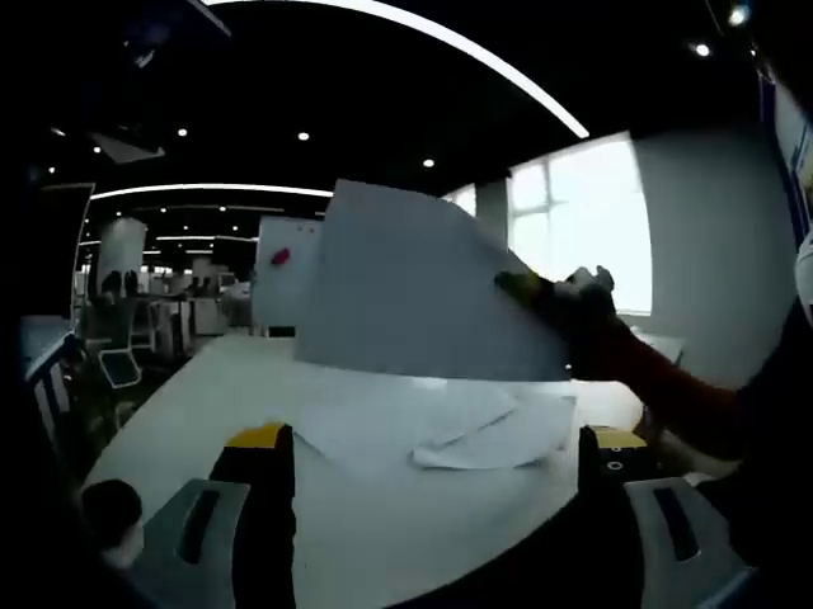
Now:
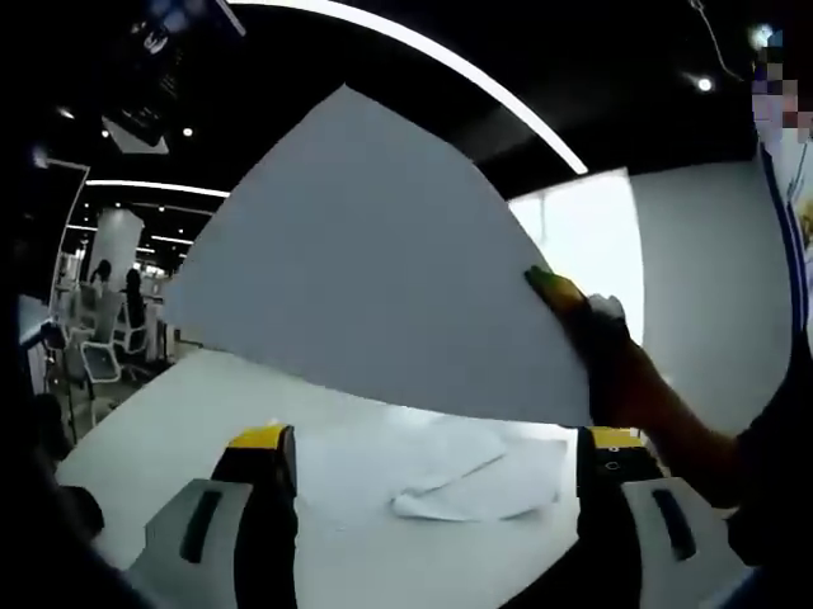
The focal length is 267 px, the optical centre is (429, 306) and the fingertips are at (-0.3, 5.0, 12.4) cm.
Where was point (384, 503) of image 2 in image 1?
[403, 456]
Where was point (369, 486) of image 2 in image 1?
[388, 443]
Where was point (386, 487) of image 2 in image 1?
[404, 443]
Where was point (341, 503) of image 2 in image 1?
[363, 459]
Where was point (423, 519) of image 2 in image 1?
[440, 469]
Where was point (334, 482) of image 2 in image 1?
[356, 442]
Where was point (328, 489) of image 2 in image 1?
[350, 448]
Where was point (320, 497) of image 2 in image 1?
[343, 455]
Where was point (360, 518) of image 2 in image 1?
[381, 470]
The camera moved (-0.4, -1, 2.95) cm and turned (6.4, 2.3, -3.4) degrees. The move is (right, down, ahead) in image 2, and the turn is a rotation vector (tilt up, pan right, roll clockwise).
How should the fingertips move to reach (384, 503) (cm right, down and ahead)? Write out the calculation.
Same point in image 1: (403, 456)
Lens distortion: too large to triangulate
Depth ≈ 24.9 cm
Right of the camera ≈ -5.4 cm
Down from the camera ≈ 23.3 cm
From the fingertips = (right, down, depth) − fingertips = (-5.4, 23.3, 24.9) − (-0.3, 5.0, 12.4) = (-5.1, 18.3, 12.5) cm
Would the fingertips close on that exact spot? no
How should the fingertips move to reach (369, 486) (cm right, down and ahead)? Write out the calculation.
Same point in image 1: (388, 443)
Lens distortion: too large to triangulate
Depth ≈ 28.1 cm
Right of the camera ≈ -7.8 cm
Down from the camera ≈ 23.4 cm
From the fingertips = (right, down, depth) − fingertips = (-7.8, 23.4, 28.1) − (-0.3, 5.0, 12.4) = (-7.5, 18.4, 15.7) cm
Would the fingertips close on that exact spot? no
